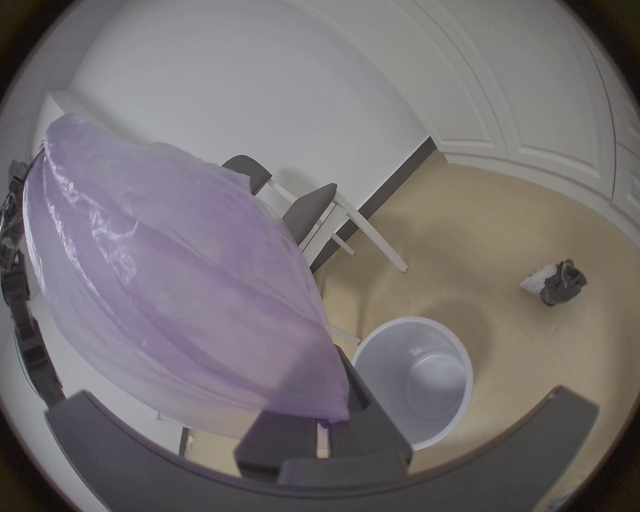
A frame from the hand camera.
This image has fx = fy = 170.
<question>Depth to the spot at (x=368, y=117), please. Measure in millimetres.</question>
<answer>Looks like 759 mm.</answer>
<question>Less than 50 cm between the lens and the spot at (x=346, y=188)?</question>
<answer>Nope</answer>
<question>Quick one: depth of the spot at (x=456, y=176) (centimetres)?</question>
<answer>Around 64.5 cm.</answer>
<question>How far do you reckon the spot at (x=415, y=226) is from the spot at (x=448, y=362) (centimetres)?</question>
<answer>Around 56.5 cm.</answer>
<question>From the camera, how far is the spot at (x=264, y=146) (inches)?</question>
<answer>It's 30.8 in away.</answer>
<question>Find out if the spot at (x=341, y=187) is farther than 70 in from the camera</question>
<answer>Nope</answer>
